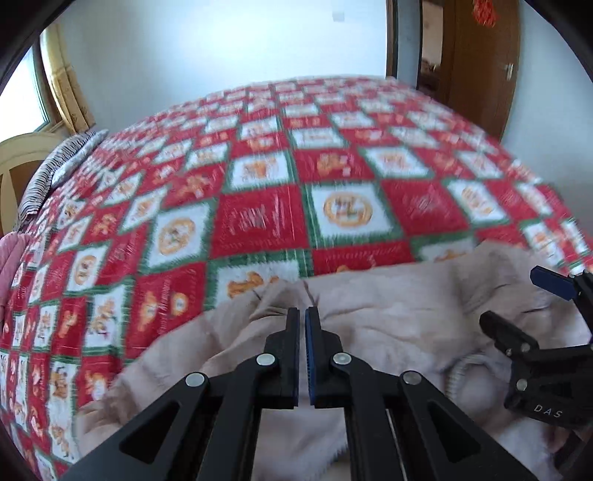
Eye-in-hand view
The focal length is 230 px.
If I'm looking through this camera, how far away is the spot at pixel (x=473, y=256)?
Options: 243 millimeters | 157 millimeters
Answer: 157 millimeters
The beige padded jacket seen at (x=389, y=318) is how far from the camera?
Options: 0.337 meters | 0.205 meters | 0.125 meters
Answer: 0.125 meters
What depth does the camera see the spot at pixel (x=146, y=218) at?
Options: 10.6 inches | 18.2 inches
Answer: 10.6 inches
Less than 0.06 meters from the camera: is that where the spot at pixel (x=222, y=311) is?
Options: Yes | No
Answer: No
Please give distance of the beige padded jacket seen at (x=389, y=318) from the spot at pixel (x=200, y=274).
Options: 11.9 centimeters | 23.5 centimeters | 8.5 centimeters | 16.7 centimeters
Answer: 16.7 centimeters
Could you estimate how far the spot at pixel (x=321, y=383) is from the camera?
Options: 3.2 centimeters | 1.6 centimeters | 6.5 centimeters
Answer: 6.5 centimeters
